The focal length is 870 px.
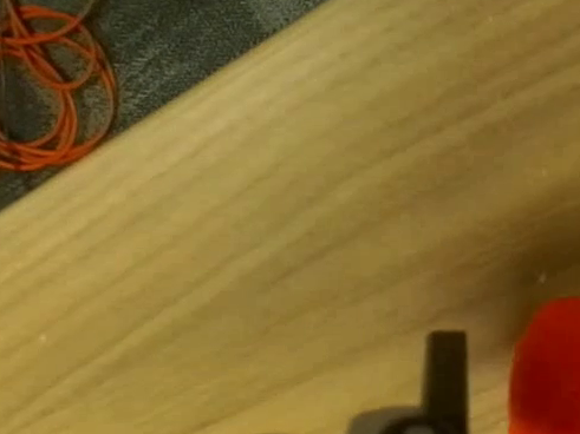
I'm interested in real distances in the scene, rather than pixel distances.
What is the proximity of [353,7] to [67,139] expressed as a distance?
1264 mm

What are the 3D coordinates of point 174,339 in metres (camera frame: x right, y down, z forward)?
(-0.026, 0.028, 0.207)

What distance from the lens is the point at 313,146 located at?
185mm

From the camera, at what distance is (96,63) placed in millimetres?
1336

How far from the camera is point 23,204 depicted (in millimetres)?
203

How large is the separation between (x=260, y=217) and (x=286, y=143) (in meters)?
0.018

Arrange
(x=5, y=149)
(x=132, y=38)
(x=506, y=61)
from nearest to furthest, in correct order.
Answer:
1. (x=506, y=61)
2. (x=132, y=38)
3. (x=5, y=149)

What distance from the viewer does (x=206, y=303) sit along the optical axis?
0.203 meters

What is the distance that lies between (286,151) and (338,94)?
0.055 ft

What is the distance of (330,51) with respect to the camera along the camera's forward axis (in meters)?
0.178

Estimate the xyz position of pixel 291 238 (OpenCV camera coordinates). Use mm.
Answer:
(1, 5, 194)

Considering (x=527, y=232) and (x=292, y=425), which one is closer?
(x=527, y=232)

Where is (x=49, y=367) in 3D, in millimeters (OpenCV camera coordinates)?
(-55, 36, 216)

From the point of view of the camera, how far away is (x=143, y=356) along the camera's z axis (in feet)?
0.691

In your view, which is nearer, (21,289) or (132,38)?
(21,289)

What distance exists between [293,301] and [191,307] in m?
0.023

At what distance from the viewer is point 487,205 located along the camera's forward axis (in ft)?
0.599

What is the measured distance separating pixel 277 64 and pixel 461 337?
0.068 m

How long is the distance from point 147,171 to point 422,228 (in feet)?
0.196

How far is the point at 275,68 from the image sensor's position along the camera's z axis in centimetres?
18.2

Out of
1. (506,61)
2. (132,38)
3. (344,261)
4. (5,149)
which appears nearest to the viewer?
(506,61)

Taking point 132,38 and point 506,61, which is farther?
point 132,38

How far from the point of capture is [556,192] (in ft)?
0.586
